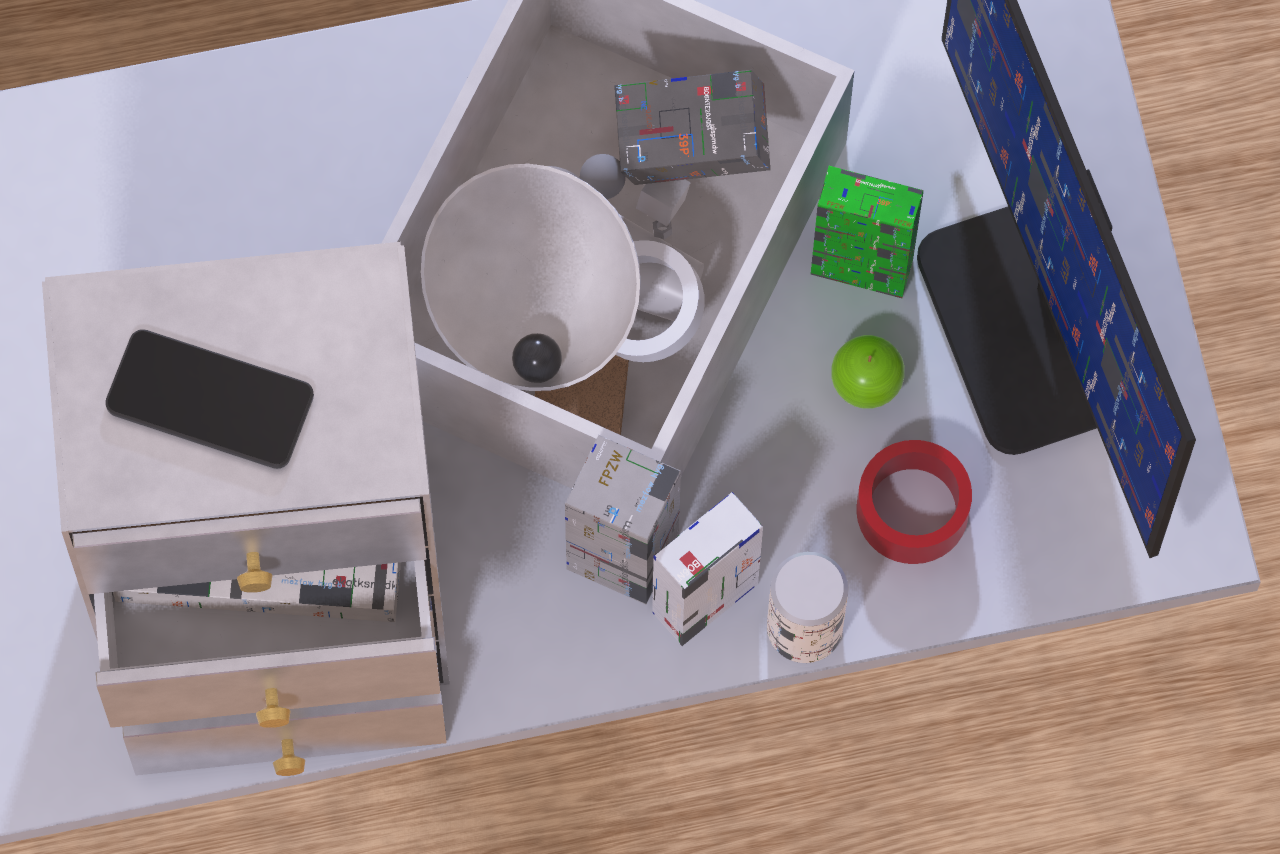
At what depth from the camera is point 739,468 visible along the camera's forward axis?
4.679 meters

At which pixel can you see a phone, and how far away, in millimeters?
(209, 398), 4121 millimeters

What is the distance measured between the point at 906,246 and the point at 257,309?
0.700m

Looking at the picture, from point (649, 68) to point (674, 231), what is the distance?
15.8cm

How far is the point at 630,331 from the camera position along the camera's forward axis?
4.716 m

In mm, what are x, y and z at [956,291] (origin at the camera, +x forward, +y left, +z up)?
(4722, -281, 120)

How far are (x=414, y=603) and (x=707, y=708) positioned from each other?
106.9 cm

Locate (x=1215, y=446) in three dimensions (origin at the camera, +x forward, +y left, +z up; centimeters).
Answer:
(468.7, -50.7, -1.7)

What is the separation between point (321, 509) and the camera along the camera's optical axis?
161.75 inches

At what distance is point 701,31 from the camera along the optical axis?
4661 millimetres

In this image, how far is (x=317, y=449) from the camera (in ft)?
13.506

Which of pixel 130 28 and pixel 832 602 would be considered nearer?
pixel 832 602

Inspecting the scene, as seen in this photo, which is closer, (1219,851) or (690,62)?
(690,62)

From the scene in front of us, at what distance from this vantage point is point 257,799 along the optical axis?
5348 mm

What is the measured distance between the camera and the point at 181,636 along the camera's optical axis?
434.2 cm

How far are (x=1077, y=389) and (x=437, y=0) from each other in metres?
1.185

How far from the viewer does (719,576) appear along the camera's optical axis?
4.517 metres

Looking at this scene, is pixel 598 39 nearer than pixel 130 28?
Yes
